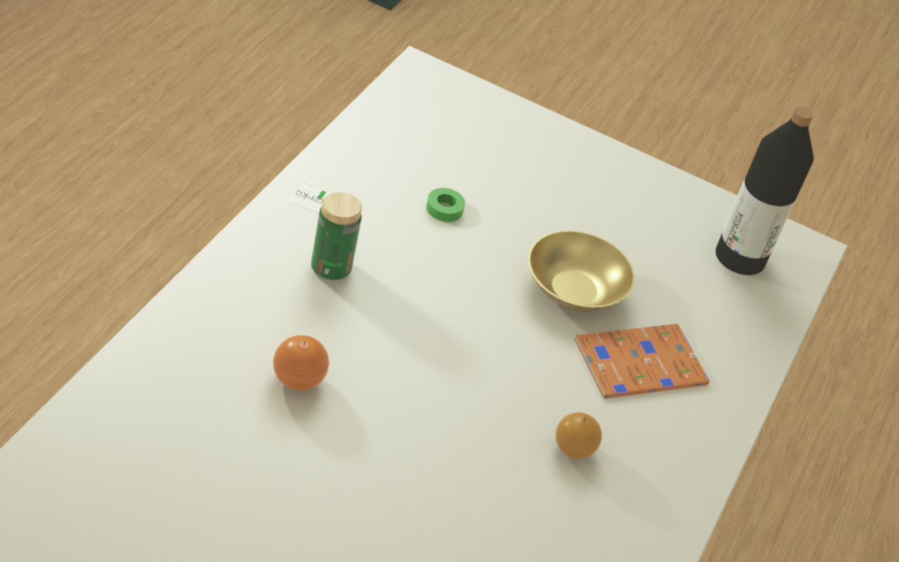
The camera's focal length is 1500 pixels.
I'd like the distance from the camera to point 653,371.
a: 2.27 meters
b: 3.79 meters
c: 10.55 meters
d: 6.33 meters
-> a: 2.27 meters
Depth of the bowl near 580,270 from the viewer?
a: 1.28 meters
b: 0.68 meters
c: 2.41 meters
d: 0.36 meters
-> c: 2.41 meters
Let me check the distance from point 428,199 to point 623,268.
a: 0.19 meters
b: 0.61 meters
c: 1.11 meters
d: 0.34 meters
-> d: 0.34 meters
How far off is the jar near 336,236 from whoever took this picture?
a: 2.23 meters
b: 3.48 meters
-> a: 2.23 meters
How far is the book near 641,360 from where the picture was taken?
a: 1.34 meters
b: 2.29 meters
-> b: 2.29 meters
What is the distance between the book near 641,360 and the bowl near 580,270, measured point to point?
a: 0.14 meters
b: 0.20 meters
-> b: 0.20 meters
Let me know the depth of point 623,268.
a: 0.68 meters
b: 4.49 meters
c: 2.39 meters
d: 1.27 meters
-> c: 2.39 meters
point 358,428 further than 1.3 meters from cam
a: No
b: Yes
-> b: Yes
